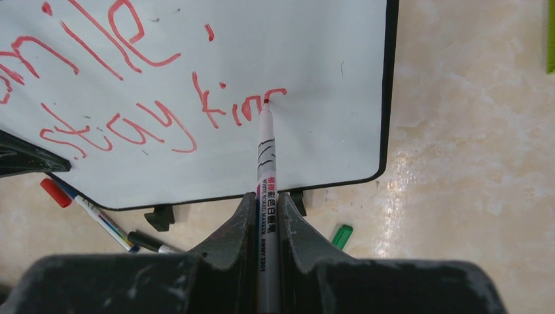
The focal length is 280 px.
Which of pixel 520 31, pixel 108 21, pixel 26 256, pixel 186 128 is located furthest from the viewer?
pixel 26 256

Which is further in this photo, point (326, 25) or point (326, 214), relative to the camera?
point (326, 214)

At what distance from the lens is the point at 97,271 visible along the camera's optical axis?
1.31 inches

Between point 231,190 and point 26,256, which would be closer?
point 231,190

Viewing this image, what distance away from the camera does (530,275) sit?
25.8 cm

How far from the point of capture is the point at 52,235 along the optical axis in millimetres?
359

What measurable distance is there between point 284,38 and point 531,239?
284 mm

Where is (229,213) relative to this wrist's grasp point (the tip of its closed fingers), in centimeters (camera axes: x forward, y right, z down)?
(16.1, -4.9, 3.9)

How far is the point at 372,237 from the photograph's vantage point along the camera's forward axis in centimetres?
28.2

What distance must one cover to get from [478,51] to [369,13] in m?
0.17

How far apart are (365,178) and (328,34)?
0.14 metres

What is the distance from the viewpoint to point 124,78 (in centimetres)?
17.7

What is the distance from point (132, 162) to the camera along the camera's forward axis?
243 millimetres

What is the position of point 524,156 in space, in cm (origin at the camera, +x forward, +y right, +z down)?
(25.1, 22.2, -0.3)

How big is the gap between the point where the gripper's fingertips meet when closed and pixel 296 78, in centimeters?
7.8

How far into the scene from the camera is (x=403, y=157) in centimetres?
27.1

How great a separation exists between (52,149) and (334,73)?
232 mm

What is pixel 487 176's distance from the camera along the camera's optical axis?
0.26m

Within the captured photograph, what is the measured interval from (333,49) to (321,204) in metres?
0.17

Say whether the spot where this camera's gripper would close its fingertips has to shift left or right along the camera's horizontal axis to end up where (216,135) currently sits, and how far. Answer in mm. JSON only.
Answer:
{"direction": "left", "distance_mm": 42}

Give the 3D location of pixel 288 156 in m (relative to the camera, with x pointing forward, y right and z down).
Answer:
(0.235, 0.009, -0.002)

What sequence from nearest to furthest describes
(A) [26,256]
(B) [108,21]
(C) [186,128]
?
(B) [108,21] < (C) [186,128] < (A) [26,256]

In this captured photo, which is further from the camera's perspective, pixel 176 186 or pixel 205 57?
pixel 176 186

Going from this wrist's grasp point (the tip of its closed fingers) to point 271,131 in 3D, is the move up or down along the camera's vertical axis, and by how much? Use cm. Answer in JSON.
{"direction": "up", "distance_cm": 3.6}

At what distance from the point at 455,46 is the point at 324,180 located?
17.1cm

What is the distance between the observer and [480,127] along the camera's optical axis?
0.26m

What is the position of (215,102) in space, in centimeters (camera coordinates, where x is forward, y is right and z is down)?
(19.2, -4.2, -3.8)
